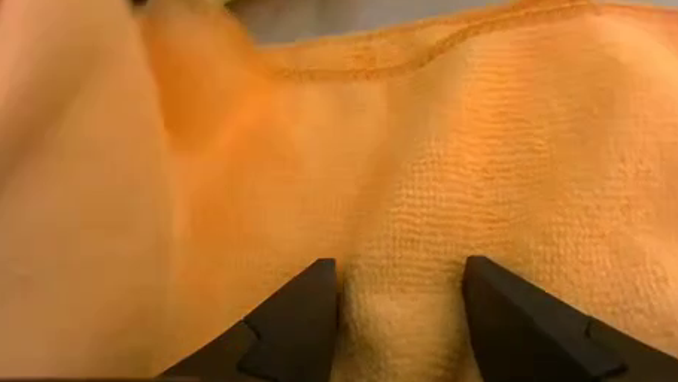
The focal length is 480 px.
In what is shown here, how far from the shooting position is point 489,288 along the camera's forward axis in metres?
0.089

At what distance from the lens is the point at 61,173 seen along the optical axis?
0.358 ft

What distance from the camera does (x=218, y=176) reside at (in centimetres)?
13.7

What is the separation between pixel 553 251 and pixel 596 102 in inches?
1.65

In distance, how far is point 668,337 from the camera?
9.0cm

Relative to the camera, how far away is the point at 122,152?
11.8 centimetres

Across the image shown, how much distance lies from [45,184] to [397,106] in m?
0.088

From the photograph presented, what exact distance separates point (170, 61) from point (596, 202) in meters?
0.120

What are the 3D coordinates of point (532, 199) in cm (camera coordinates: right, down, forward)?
(4.5, 0.2, 11.1)

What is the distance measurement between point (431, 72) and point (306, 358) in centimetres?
9.3

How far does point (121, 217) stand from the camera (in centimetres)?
11.8

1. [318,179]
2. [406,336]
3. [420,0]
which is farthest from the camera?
[420,0]

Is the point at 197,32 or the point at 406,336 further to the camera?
the point at 197,32

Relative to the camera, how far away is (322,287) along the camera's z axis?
0.291 ft

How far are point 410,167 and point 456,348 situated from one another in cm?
4.3

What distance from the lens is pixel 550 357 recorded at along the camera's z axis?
6.8 cm

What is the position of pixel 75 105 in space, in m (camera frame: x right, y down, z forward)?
(-0.058, -0.019, 0.109)

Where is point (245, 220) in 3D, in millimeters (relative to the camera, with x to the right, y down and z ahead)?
(-24, 8, 128)

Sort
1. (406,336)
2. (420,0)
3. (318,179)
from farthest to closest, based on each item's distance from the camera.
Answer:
(420,0), (318,179), (406,336)

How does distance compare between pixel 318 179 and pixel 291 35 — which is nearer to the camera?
pixel 318 179

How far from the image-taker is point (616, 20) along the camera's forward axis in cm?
12.8

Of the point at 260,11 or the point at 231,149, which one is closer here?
the point at 231,149
